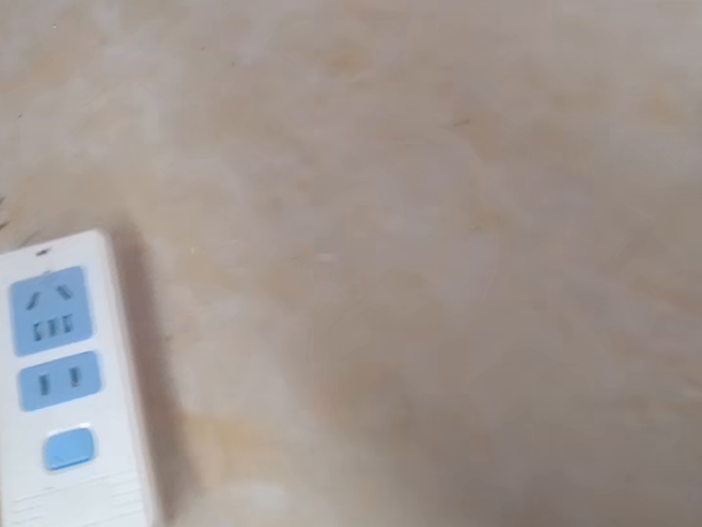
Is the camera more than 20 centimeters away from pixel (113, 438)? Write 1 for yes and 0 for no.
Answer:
1
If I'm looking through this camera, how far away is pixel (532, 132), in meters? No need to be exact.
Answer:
0.37 meters
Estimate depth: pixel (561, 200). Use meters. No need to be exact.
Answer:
0.35 meters
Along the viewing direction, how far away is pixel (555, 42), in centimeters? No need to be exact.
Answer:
40 centimeters
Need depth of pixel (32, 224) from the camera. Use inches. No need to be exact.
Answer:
12 inches
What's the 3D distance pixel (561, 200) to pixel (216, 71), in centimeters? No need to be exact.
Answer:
19 centimeters
